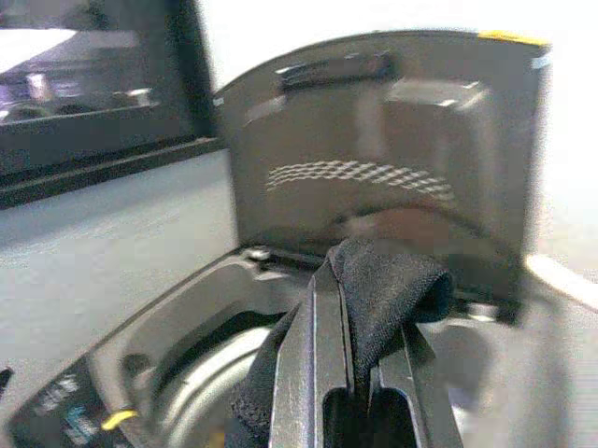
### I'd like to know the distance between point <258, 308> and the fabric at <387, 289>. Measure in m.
It comes to 0.553 m.

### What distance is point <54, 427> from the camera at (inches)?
I'd say 14.8 in.

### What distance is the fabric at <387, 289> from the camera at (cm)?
It's roughly 8.1 cm from the lens.

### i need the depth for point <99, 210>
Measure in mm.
604 mm from the camera.

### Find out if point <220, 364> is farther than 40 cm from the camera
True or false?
True.

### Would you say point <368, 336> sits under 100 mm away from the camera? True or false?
True.

